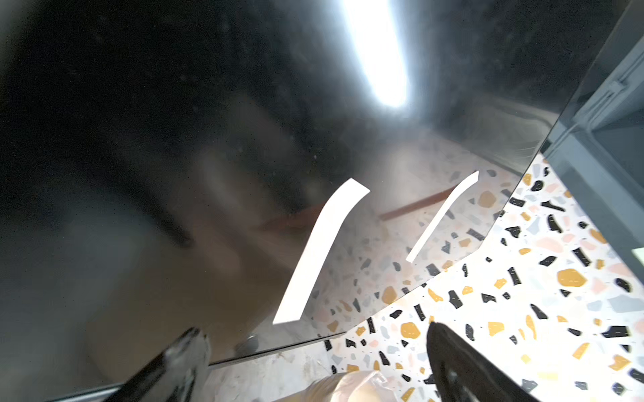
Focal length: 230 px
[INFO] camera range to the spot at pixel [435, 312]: 745 mm
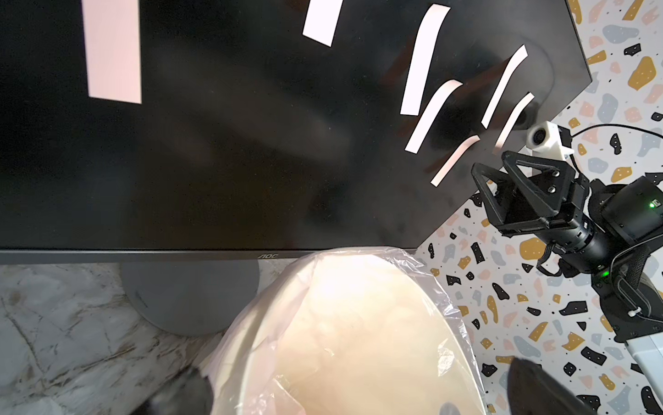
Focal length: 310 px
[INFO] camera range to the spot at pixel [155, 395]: 85 mm
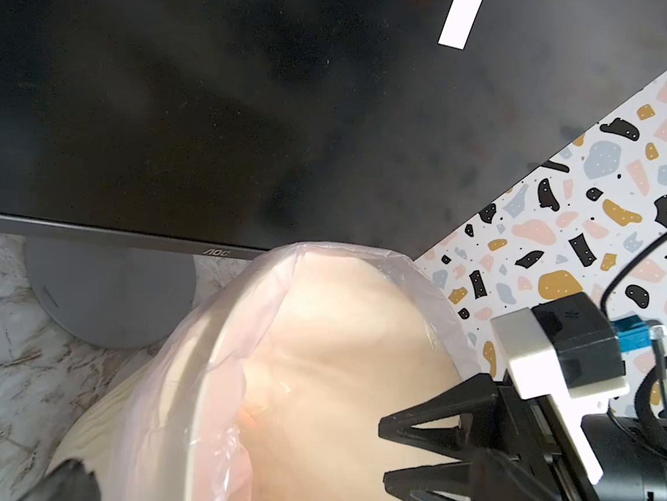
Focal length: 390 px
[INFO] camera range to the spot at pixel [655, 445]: 239 mm
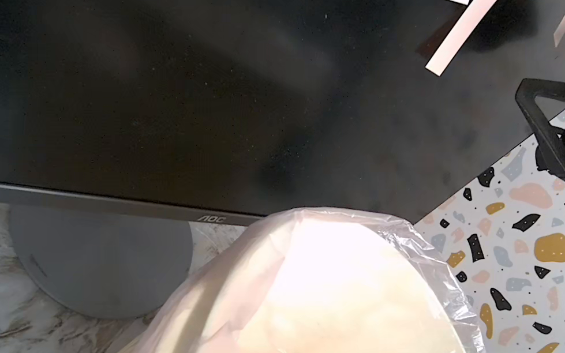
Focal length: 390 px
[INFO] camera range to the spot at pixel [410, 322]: 290 mm
